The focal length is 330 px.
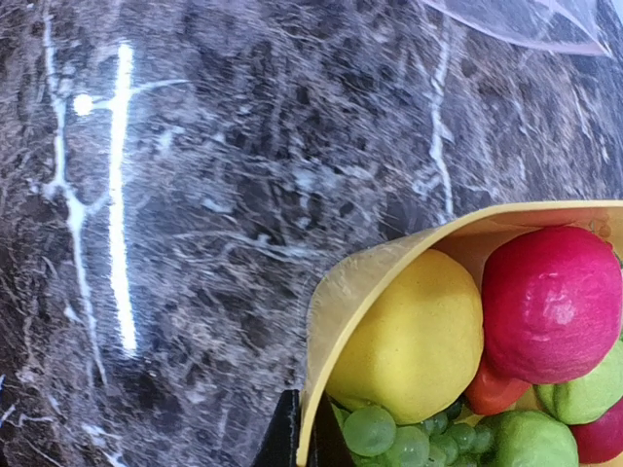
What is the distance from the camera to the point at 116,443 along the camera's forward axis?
0.519ft

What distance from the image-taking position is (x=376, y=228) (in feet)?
0.599

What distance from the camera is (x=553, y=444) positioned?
12.3 cm

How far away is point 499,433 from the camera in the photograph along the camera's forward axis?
146 millimetres

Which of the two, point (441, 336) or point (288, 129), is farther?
point (288, 129)

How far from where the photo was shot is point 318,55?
18.2 centimetres

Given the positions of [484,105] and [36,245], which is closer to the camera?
[36,245]

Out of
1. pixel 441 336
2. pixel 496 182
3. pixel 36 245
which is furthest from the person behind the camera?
pixel 496 182

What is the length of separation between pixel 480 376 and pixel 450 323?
0.047 meters

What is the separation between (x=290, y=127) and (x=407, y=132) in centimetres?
7.0

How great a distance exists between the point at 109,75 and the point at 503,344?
24.8cm

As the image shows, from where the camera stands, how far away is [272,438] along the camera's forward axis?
66mm

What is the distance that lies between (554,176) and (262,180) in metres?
0.217

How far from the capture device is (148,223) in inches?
6.56

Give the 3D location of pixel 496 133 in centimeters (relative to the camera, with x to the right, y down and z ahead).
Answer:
(13.4, -6.9, 19.7)

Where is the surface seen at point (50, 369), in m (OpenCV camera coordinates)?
(-0.157, 0.084, 0.154)

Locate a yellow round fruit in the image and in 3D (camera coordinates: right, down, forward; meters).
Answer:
(420, 341), at (0.040, 0.037, 0.105)

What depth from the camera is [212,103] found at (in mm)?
173
